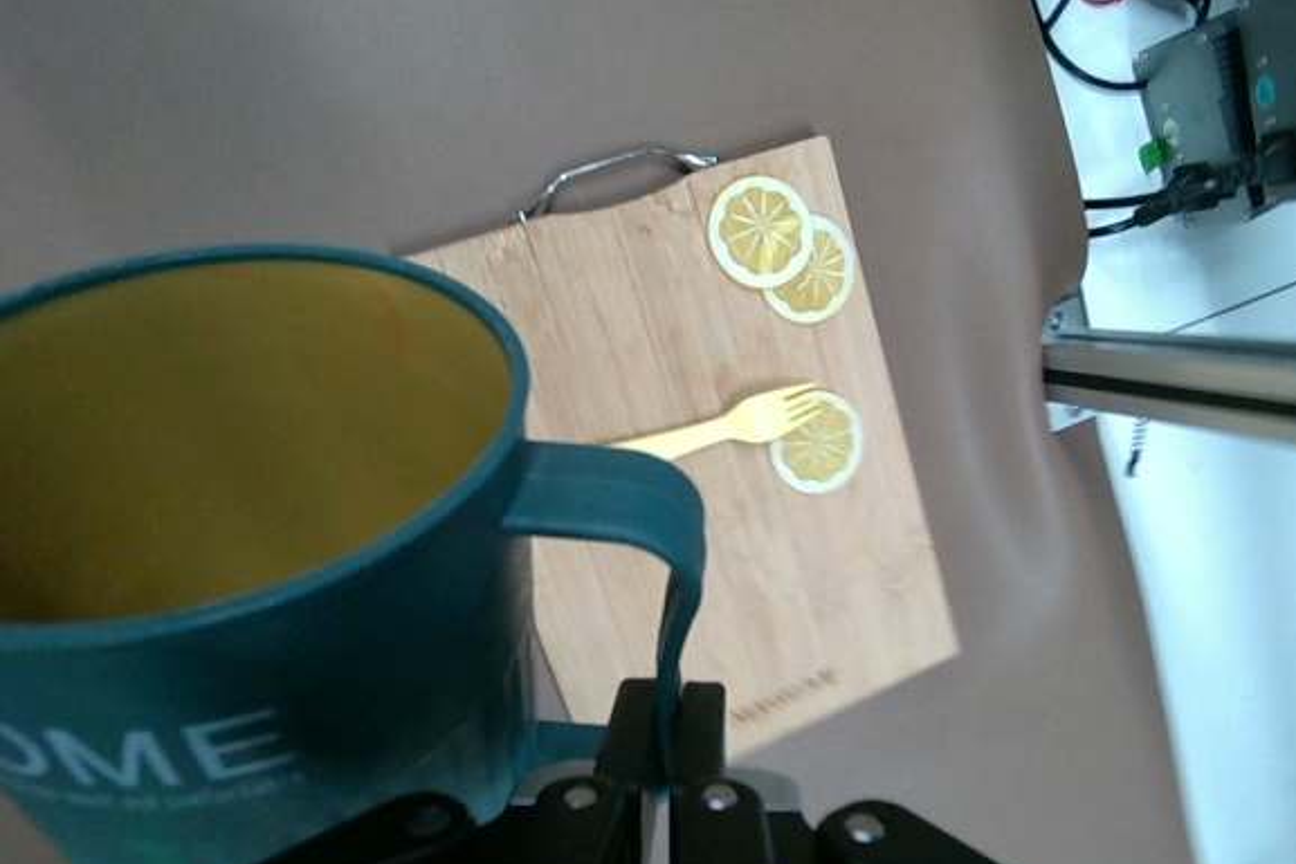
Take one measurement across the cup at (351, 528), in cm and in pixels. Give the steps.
True size ≈ 8.2 cm
Edges: (351, 252), (351, 815)
Apparent size = 815 - 252 = 563 px
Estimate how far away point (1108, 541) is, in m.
0.590
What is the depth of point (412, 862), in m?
0.104
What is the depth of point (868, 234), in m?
0.503
